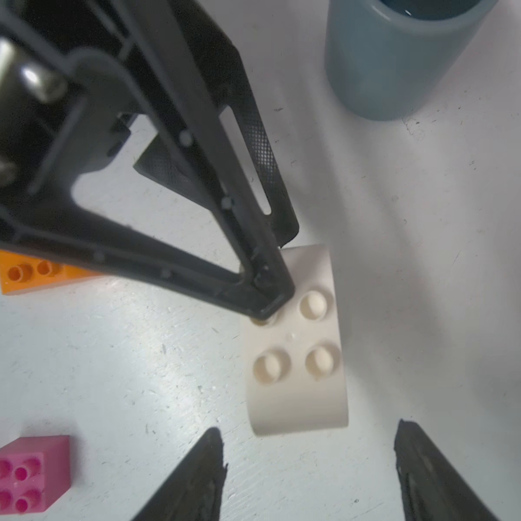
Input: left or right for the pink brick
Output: I'm going with left.
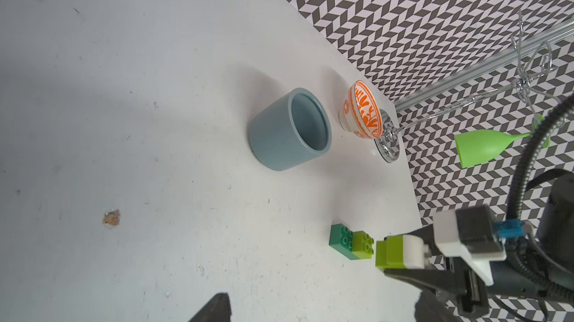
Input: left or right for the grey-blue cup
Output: I'm going with left.
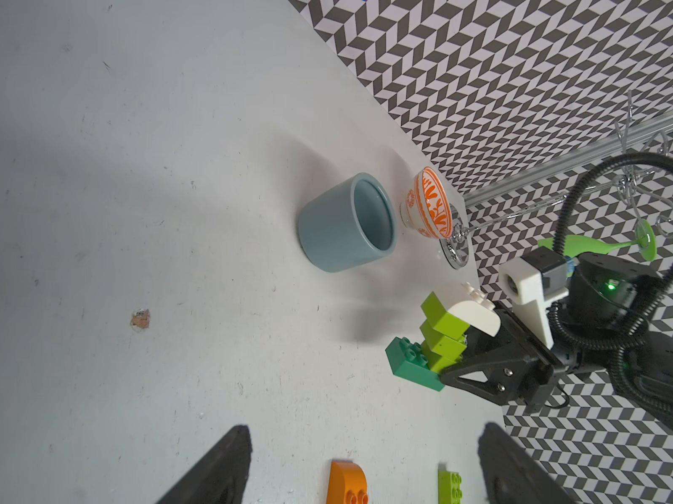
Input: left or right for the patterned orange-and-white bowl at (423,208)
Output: I'm going with right.
